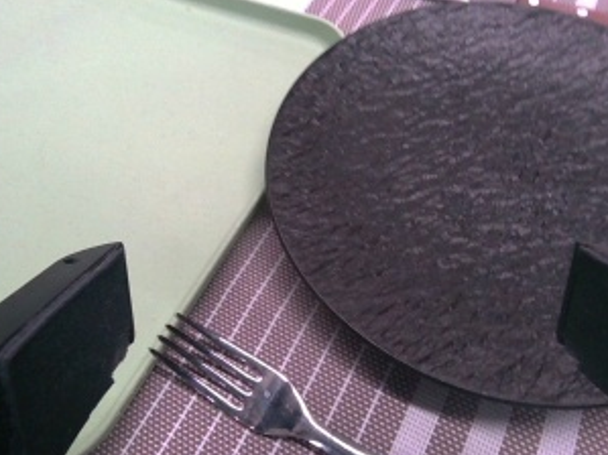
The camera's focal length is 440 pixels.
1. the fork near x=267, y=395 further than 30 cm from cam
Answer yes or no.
No.
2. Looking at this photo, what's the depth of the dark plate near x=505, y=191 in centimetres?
19.8 cm.
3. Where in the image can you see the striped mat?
x=442, y=419
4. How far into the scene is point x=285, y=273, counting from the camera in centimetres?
19.9 cm.
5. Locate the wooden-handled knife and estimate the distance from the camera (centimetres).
Wooden-handled knife not visible.
